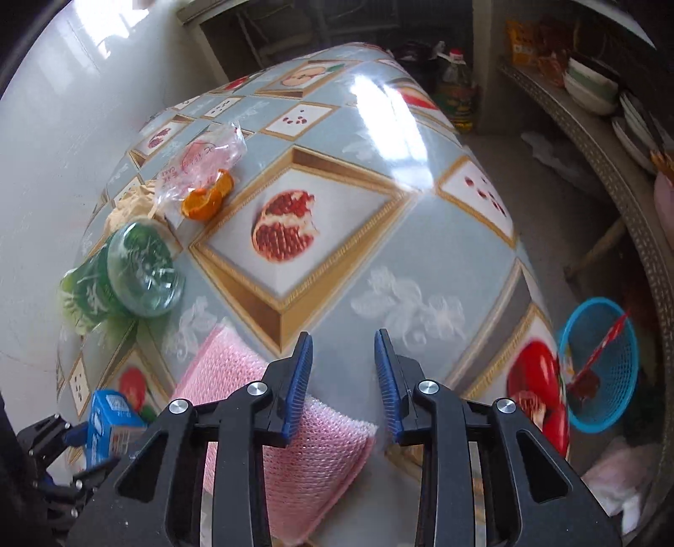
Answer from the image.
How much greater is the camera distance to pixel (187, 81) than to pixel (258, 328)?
41.1 cm.

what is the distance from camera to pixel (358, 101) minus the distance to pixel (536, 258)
-34.8 cm.

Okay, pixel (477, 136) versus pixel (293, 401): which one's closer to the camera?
Pixel (293, 401).

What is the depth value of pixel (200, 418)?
6.5 cm.

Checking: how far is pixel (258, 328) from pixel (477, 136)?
101.7 cm.

